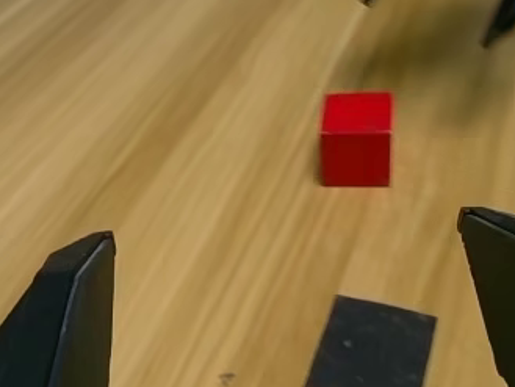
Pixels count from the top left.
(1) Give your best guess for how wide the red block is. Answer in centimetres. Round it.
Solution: Around 4 cm across.
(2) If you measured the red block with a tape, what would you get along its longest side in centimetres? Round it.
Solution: Somewhere around 5 cm.
